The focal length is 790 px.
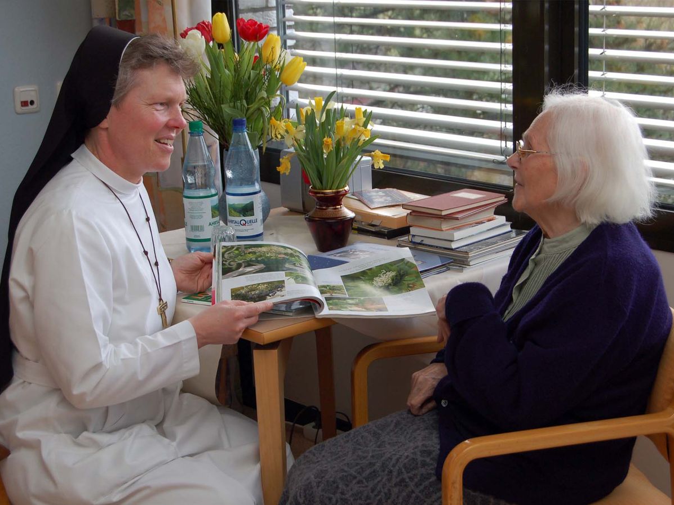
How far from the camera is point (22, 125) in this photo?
3.05m

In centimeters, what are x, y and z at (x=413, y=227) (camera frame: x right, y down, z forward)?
(19, -6, 202)

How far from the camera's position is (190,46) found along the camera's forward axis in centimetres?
213

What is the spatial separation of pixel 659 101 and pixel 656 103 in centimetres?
1

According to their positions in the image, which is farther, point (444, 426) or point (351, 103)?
point (351, 103)

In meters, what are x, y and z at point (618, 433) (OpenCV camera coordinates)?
(0.48, 0.31, 1.34)

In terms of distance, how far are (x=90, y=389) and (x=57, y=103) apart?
559 mm

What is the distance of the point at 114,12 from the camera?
314cm

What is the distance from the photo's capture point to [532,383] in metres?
1.37

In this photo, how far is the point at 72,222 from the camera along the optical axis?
1.47 m

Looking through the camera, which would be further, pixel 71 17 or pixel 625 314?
pixel 71 17

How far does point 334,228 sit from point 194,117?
0.57m

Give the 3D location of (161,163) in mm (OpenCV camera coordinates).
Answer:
(-370, -187, 1670)

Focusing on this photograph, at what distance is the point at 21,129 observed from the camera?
3.04m

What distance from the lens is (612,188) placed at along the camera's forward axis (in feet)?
4.80

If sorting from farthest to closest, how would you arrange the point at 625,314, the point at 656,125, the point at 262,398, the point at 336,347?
the point at 336,347 → the point at 656,125 → the point at 262,398 → the point at 625,314

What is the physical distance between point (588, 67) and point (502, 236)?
57 centimetres

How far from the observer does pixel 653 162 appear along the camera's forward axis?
210 centimetres

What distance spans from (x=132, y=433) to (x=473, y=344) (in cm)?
70

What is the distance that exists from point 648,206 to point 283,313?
0.75 metres

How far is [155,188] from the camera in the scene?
122 inches

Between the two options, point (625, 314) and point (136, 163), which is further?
point (136, 163)

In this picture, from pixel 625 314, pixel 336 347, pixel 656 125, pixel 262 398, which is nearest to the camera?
pixel 625 314
